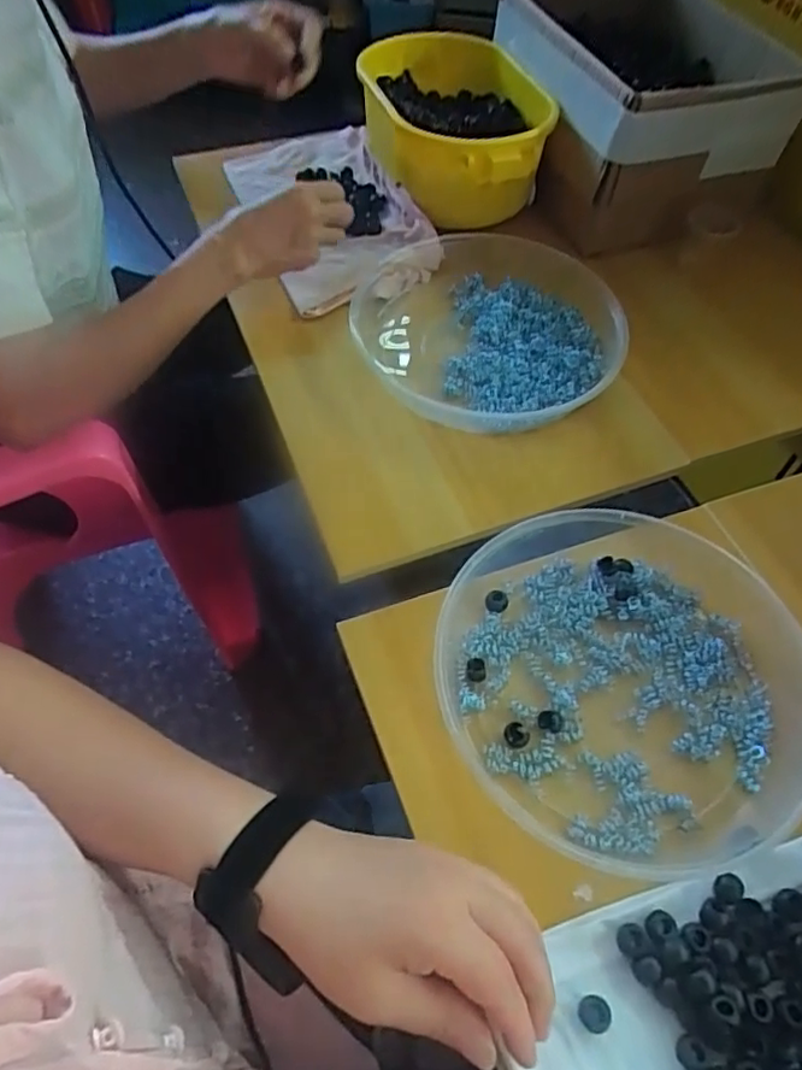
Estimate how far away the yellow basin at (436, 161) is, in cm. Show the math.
Edge pixels: (365, 115), (559, 115)
True span: about 20.5 cm
Span in pixels = 559 - 365 = 194 px
Focal length: about 690 px
Depth = focal length * true span / span in pixels = 690 * 20.5 / 194 = 72.9 cm
